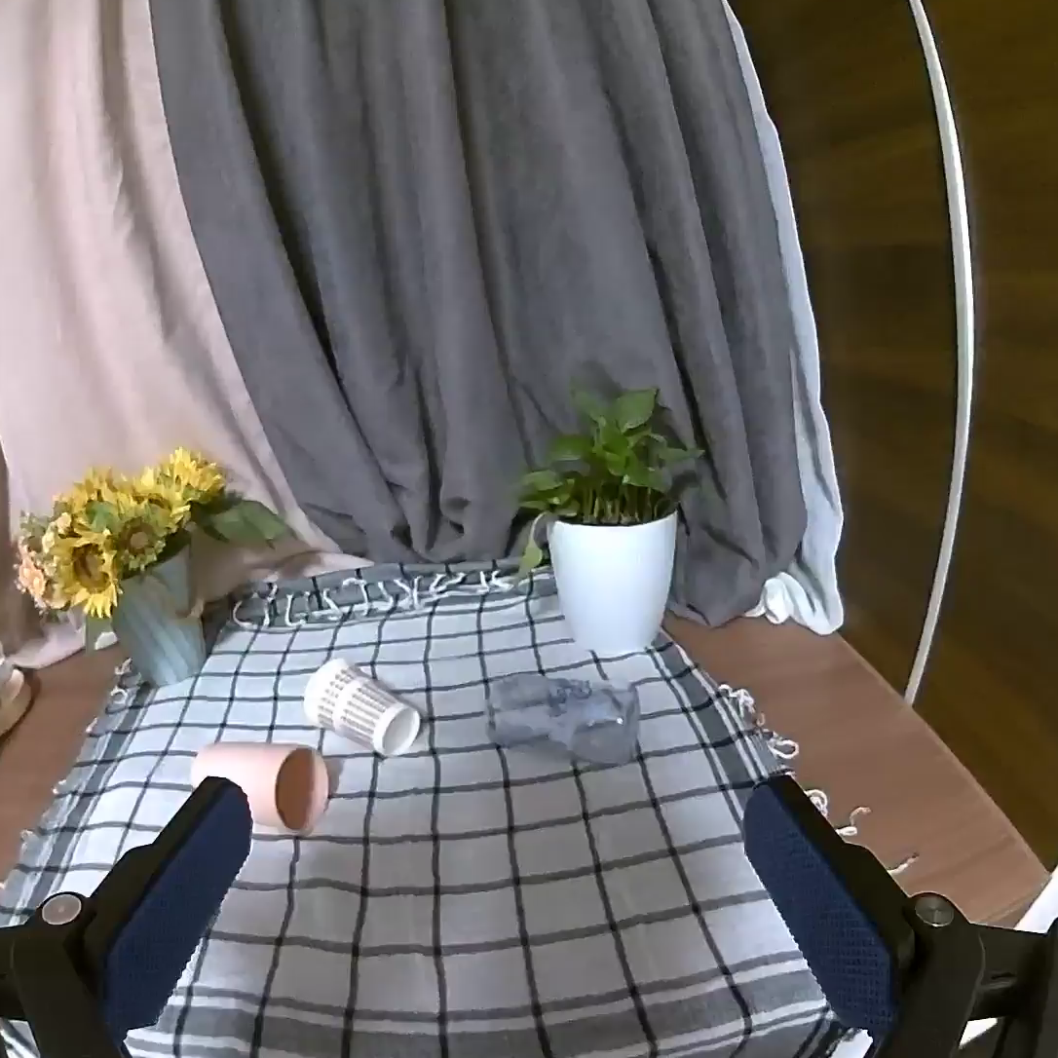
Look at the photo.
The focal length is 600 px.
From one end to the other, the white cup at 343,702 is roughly 114 mm.
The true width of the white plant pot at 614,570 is 121 mm.
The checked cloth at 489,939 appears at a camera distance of 356 mm.
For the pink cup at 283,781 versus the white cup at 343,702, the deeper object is the white cup.
